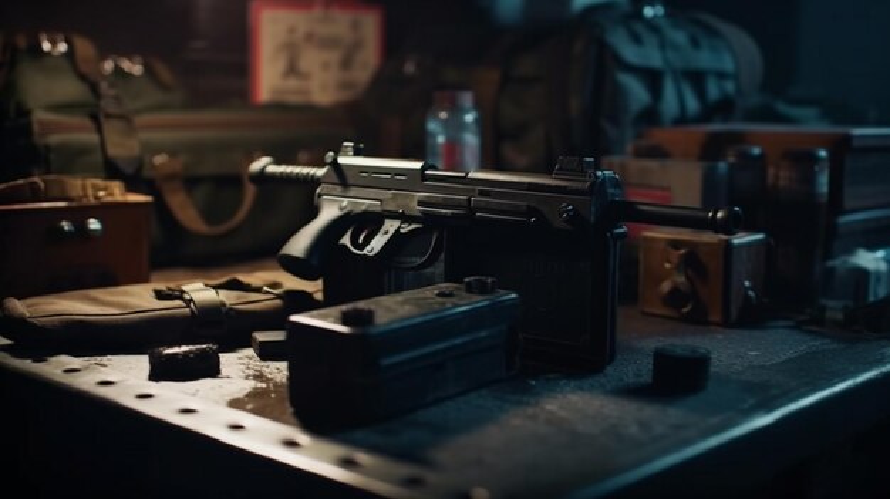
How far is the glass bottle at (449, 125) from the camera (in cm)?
221.1
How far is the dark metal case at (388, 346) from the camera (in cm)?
111.6
